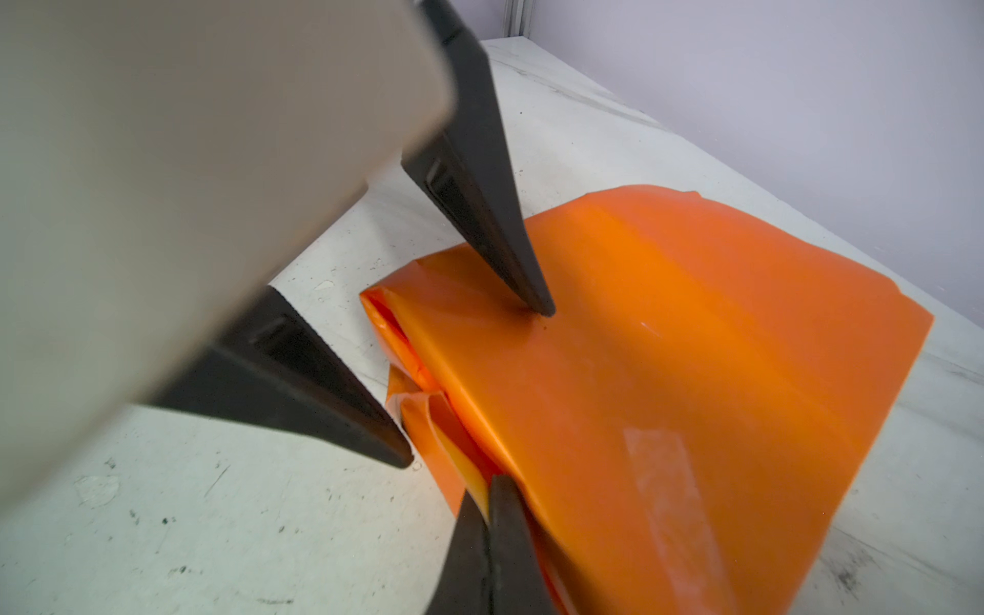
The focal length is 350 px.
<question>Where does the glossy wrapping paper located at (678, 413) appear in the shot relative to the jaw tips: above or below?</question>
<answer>In the shot, the glossy wrapping paper located at (678, 413) is above the jaw tips.</answer>
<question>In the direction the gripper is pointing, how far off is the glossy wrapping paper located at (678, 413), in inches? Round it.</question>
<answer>Approximately 1 inch.</answer>
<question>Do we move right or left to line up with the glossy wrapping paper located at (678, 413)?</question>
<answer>Should be right.</answer>
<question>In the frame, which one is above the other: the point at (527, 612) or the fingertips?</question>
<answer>The fingertips appear above the point at (527, 612) in the frame.</answer>
